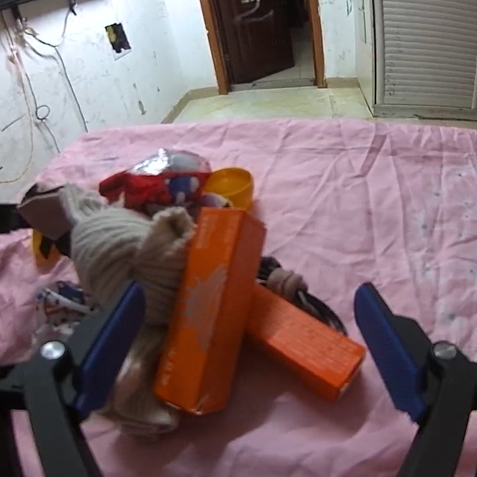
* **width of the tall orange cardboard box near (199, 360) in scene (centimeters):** 3
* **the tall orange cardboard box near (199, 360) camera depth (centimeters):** 11
